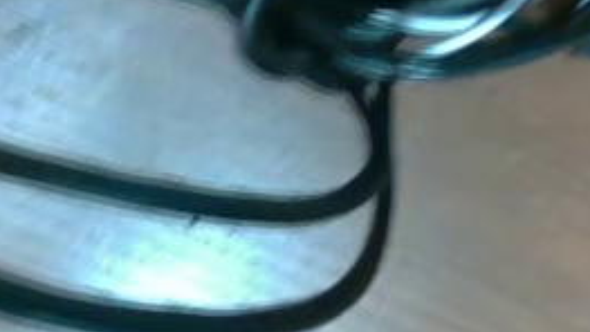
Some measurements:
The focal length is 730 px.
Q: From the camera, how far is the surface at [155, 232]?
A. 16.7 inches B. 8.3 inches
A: B
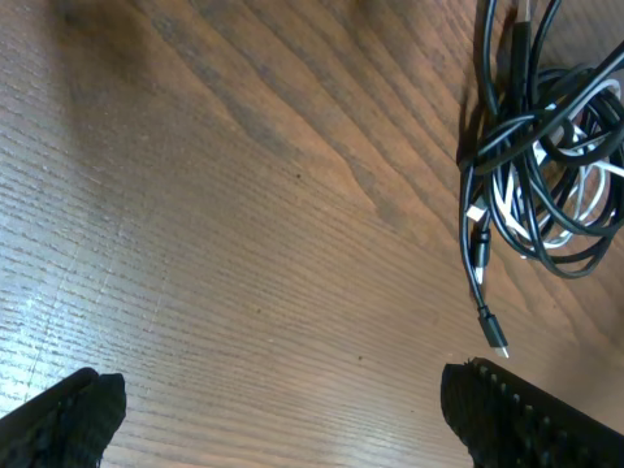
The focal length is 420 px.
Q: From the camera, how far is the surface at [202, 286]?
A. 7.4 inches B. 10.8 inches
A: A
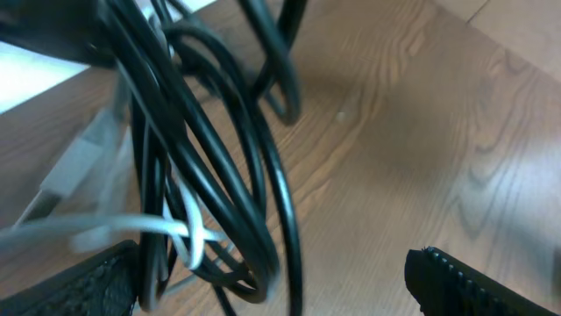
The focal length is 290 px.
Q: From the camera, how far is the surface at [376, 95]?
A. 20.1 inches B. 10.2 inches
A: A
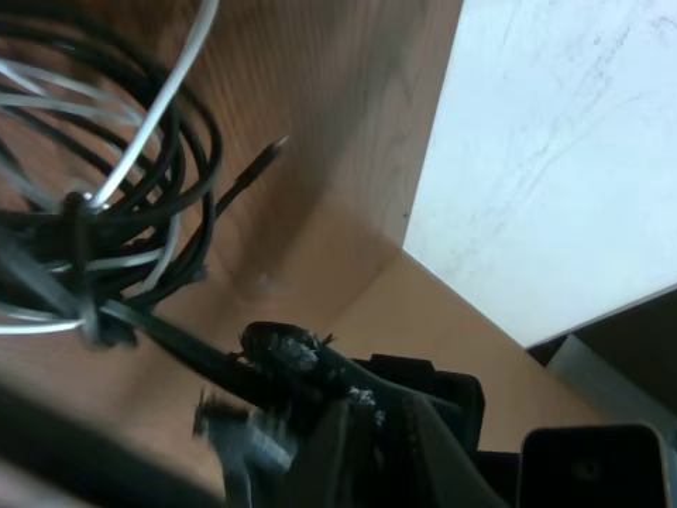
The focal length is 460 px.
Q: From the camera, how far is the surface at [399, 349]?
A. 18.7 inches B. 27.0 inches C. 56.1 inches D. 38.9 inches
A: D
